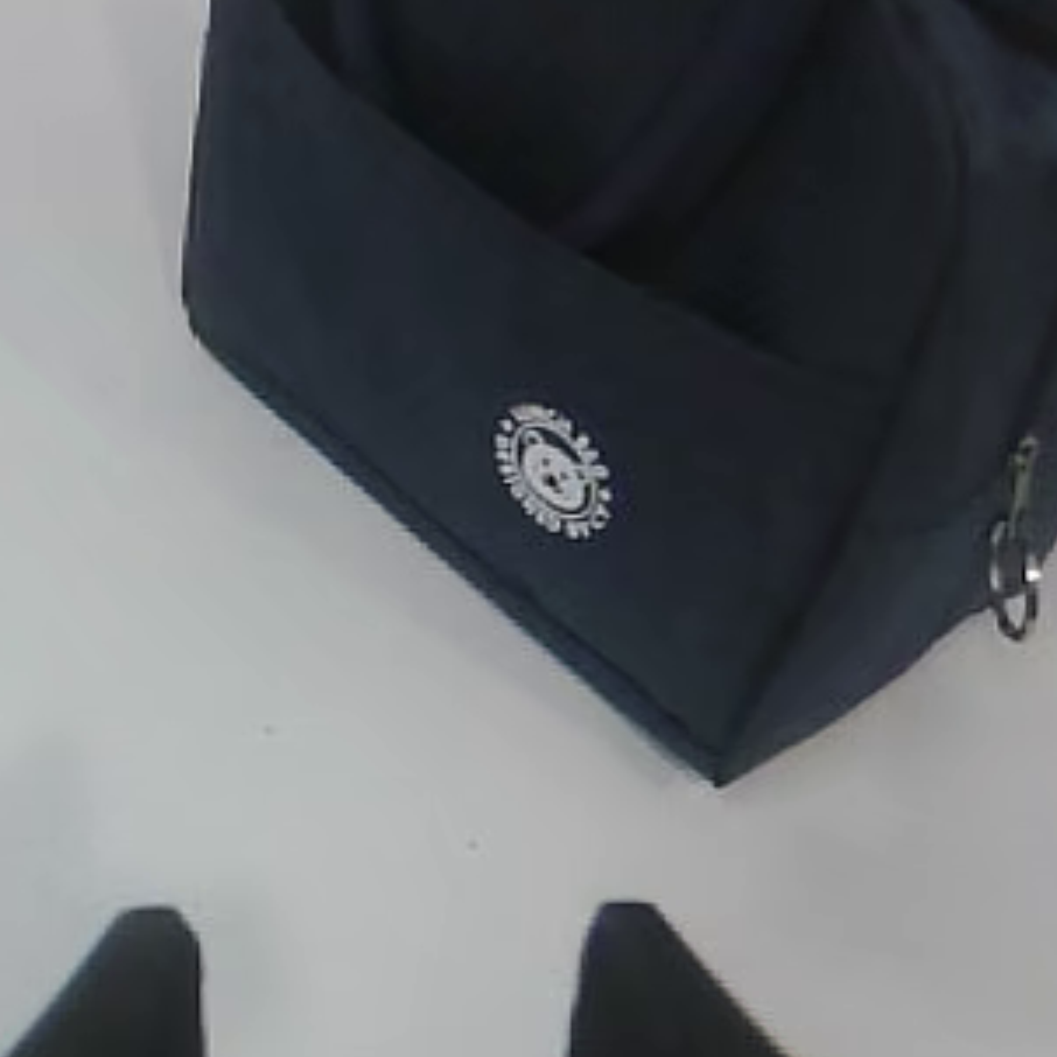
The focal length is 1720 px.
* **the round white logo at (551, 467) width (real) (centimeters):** 3.4
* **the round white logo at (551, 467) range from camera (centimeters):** 38.3
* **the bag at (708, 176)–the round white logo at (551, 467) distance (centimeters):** 8.2
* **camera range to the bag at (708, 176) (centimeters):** 32.3
